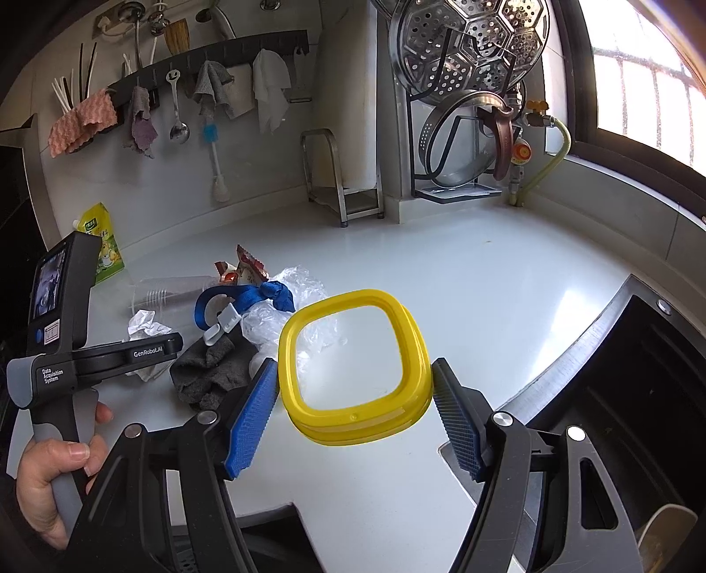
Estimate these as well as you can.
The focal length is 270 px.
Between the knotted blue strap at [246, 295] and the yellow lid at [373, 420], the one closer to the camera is the yellow lid.
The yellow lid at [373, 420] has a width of 6.2 centimetres.
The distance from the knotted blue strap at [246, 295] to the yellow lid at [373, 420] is 14.9 centimetres.
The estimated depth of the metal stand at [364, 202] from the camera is 45.0 centimetres.
